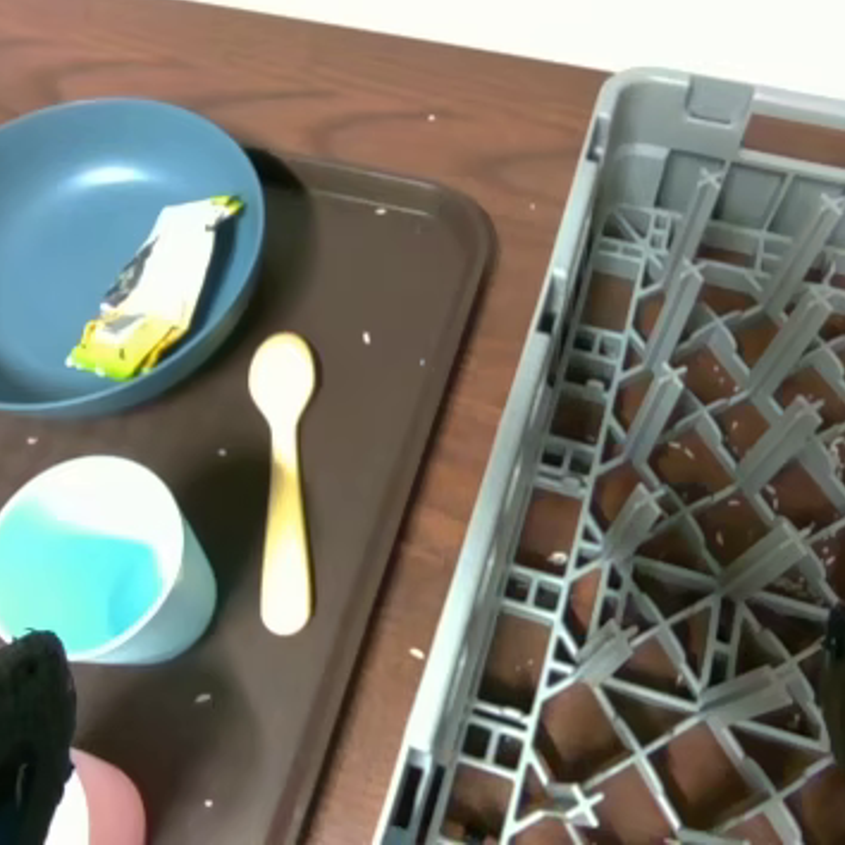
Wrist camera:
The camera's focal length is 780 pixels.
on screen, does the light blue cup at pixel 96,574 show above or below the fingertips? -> above
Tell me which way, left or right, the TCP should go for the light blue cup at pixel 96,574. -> left
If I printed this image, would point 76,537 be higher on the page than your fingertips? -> yes
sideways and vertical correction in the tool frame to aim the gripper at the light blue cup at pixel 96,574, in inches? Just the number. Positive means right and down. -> -5.7, 5.0
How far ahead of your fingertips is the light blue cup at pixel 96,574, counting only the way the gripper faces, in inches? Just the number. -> 7.7
